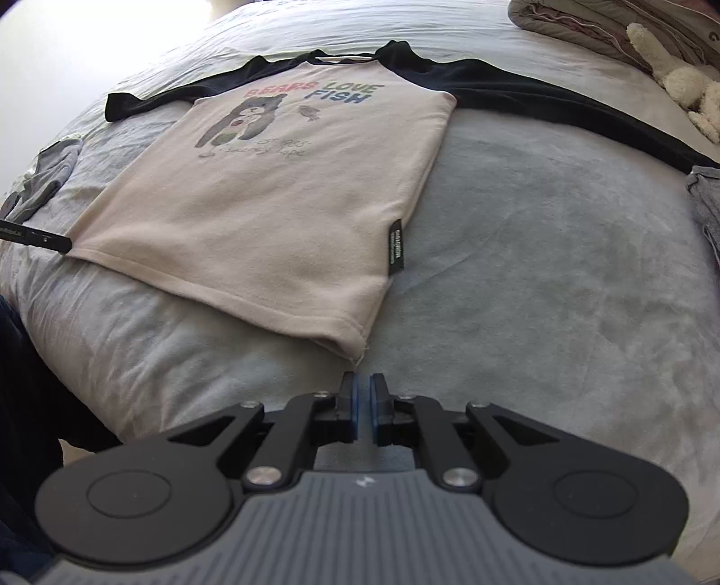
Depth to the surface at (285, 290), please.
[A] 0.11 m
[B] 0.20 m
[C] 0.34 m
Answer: B
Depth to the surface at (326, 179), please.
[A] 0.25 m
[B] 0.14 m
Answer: A
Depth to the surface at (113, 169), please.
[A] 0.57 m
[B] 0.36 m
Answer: B
